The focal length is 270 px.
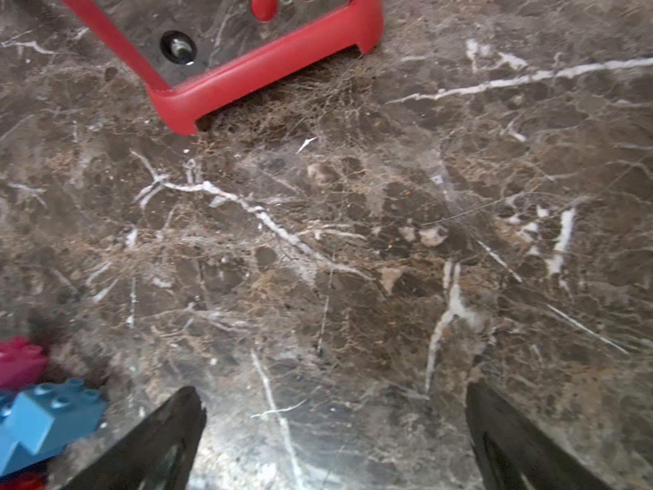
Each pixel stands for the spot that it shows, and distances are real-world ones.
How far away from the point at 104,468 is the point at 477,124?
0.23 m

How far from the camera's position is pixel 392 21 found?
215 millimetres

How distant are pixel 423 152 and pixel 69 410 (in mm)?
270

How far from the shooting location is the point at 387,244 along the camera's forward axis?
0.17 m

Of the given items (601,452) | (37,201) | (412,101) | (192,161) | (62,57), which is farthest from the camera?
(62,57)

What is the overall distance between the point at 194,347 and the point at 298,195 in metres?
0.12

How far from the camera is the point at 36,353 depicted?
203 millimetres

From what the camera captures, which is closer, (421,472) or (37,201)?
(421,472)

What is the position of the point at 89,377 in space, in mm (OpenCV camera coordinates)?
(-167, 87, 198)

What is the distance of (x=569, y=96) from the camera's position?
0.564 feet

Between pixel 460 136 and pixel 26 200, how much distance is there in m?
0.37

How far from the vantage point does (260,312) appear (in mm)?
182

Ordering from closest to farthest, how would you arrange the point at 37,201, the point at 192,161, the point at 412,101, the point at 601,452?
1. the point at 601,452
2. the point at 412,101
3. the point at 192,161
4. the point at 37,201

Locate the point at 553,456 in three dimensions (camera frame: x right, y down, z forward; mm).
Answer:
(52, 45, 61)

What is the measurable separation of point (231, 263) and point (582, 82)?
25.8cm

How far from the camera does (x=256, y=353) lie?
176mm

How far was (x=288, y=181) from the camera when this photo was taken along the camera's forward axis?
20.1 centimetres

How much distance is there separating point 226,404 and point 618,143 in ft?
0.92

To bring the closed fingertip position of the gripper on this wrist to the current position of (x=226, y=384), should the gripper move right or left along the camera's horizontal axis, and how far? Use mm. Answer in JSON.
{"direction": "left", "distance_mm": 66}

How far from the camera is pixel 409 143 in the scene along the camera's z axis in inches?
7.40

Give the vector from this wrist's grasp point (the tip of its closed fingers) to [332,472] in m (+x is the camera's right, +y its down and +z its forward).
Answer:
(0.000, 0.067, 0.057)

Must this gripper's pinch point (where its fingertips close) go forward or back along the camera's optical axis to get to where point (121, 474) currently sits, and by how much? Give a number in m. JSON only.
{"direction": "back", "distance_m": 0.032}

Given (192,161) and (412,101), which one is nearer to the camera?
(412,101)

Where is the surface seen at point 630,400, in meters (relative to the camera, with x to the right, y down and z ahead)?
(0.150, 0.071, 0.132)

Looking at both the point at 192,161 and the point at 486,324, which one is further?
the point at 192,161

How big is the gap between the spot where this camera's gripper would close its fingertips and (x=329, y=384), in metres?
0.07

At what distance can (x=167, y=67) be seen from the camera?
6.87 inches
